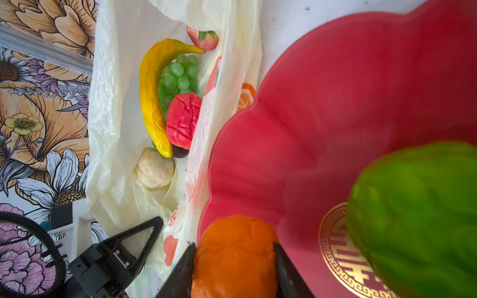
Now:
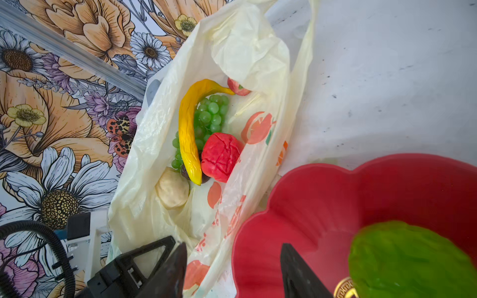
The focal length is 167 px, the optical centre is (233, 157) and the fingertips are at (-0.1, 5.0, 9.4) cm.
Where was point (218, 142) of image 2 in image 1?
[178, 103]
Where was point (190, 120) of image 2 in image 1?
[151, 88]
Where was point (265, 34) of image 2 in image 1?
out of view
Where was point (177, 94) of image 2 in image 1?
[116, 58]
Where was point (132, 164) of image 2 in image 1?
[94, 148]
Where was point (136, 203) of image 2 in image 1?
[116, 188]
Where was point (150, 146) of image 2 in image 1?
[108, 126]
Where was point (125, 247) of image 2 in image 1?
[112, 232]
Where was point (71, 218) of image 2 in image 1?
[54, 209]
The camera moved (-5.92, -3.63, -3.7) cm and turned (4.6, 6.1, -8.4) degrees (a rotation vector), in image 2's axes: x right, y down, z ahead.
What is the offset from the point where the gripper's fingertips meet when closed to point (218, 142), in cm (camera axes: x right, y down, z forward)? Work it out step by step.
In image 1: (178, 103)
Lens distortion: small
Without the rotation = (178, 103) rotated by (-4.6, -6.1, 8.4) degrees = (167, 107)
Disparity in x = 167 - 218 = -51 px
Pixels from centre = 167 - 233 = -66 px
Depth = (focal length * move right - pixels from centre * move ahead) / disparity = (167 * (-5.92) - (-66) * (-3.7)) / (-51) = (-988.64 - 244.2) / (-51) = -1232.84 / (-51) = 24.2 cm
Right of the camera = (x - centre x) * depth / focal length = (218 - 233) * 24.2 / 167 = -2.2 cm
Down from the camera = (y - centre y) * depth / focal length = (142 - 157) * 24.2 / 167 = -2.2 cm
Offset = (right, down, depth) - fingertips = (-2.2, -2.2, 24.2) - (-0.1, 5.0, 9.4) = (-2.1, -7.2, 14.8) cm
If I closed now, would that point be between the fingertips? no
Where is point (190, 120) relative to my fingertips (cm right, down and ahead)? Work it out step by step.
In image 1: (151, 88)
Lens distortion: small
Without the rotation = (151, 88) rotated by (-4.6, -6.1, 8.4) degrees = (141, 87)
Disparity in x = 141 - 190 = -49 px
Pixels from centre = 141 - 233 = -92 px
Depth = (focal length * move right - pixels from centre * move ahead) / disparity = (167 * (-5.92) - (-92) * (-3.7)) / (-49) = (-988.64 - 340.4) / (-49) = -1329.04 / (-49) = 27.1 cm
Right of the camera: about -6.9 cm
Down from the camera: about -5.6 cm
Offset = (right, down, depth) - fingertips = (-6.9, -5.6, 27.1) - (-0.1, 5.0, 9.4) = (-6.8, -10.6, 17.7) cm
If I closed now, would that point be between the fingertips? no
